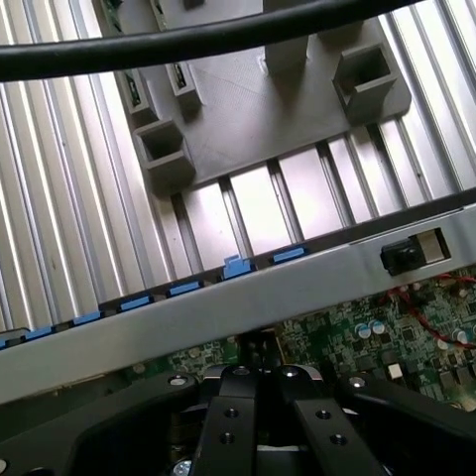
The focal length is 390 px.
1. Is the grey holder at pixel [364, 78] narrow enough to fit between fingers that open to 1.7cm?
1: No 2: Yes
1
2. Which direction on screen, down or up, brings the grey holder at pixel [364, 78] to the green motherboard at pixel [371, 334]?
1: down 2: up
1
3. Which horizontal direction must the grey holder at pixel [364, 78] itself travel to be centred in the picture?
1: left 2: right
1
